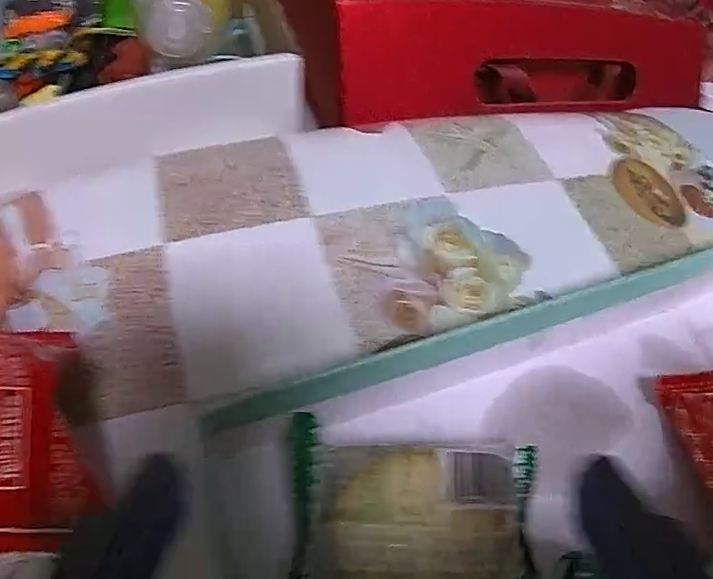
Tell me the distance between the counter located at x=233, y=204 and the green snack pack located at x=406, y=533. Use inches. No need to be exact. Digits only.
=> 6
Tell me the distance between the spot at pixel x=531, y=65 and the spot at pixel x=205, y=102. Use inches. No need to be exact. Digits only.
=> 9
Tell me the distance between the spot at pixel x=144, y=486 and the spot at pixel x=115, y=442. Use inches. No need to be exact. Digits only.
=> 4
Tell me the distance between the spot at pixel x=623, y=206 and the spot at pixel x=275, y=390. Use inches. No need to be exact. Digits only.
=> 8
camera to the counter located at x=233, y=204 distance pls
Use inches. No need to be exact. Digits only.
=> 9
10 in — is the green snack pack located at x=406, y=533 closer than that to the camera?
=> yes
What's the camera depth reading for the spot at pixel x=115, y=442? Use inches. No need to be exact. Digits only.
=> 7
